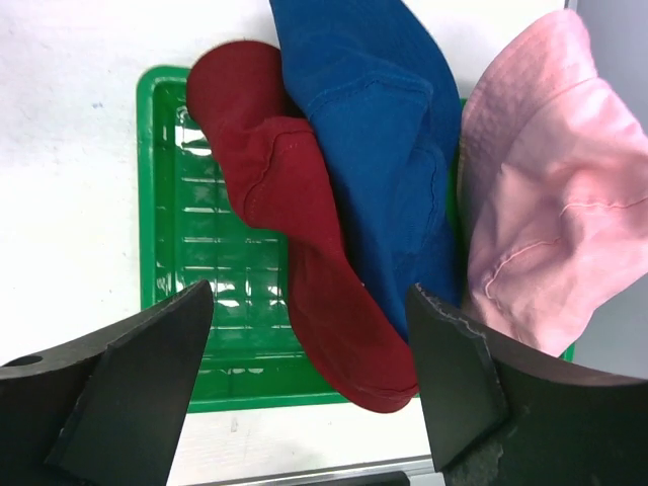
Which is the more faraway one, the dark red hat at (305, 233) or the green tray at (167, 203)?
the green tray

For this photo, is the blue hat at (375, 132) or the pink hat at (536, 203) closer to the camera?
the blue hat

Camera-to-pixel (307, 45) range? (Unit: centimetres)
about 21.1 centimetres

